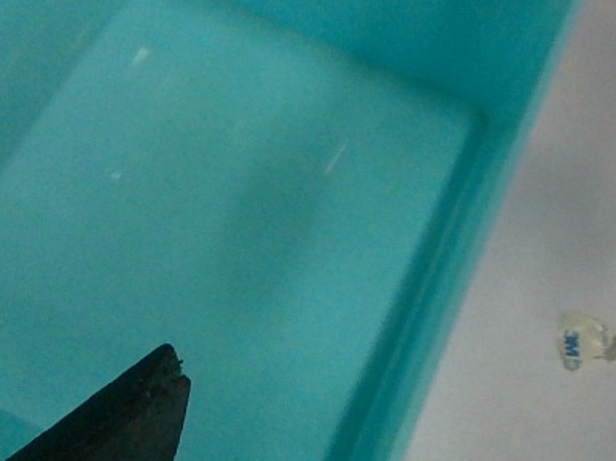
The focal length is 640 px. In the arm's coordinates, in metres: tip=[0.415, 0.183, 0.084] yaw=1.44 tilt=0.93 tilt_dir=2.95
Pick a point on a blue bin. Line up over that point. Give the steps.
Blue bin: pixel (206, 91)
Where the gripper would land: (401, 421)
Offset right in the image ~ -0.089 m
Offset up in the image ~ 0.160 m
Image right, in the arm's axes = (cos(yaw), sin(yaw)) = (cos(1.44), sin(1.44)) = (0.130, 0.991)
Image up, in the arm's axes = (-sin(yaw), cos(yaw)) = (-0.991, 0.130)
Move = offset right * image right + offset up * image up = -0.089 * (0.130, 0.991) + 0.160 * (-0.991, 0.130) = (-0.170, -0.067) m
Goal = tip + move = (0.415, 0.183) + (-0.170, -0.067) = (0.245, 0.116) m
Distance to move = sqrt((-0.170)**2 + (-0.067)**2) = 0.183 m
Lined up before moving (within 0.02 m)? 0.183 >= 0.02, so no
